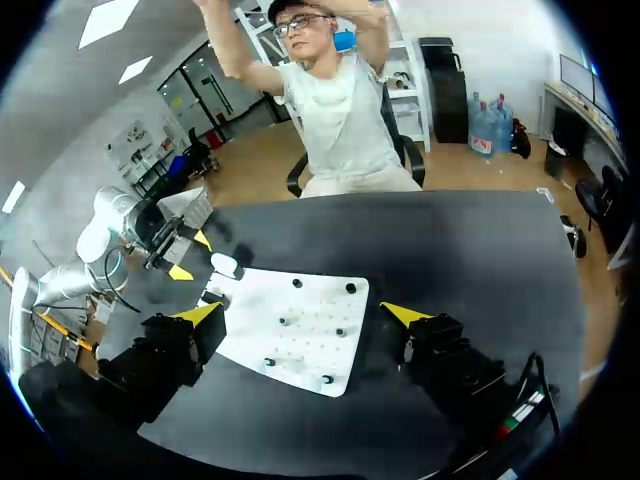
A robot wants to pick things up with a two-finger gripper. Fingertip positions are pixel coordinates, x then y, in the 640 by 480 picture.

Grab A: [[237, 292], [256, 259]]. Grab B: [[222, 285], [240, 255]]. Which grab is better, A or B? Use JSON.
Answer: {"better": "B", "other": "misses"}

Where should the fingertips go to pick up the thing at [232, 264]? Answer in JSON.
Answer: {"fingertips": [[222, 280], [236, 258]]}

